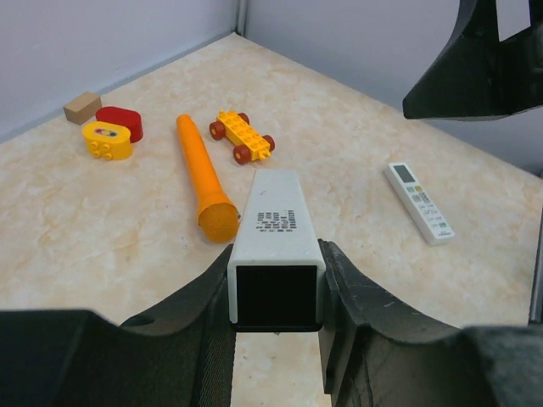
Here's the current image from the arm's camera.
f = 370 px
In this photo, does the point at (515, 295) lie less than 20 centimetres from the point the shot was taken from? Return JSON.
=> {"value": false}
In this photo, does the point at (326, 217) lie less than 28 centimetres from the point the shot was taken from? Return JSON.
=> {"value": false}
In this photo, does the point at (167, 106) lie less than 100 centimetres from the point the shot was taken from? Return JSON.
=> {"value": true}
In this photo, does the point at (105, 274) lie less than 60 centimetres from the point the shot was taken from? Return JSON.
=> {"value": true}
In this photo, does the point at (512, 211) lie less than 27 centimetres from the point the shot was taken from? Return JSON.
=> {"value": false}
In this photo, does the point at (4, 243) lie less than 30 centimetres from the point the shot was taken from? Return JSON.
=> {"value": false}
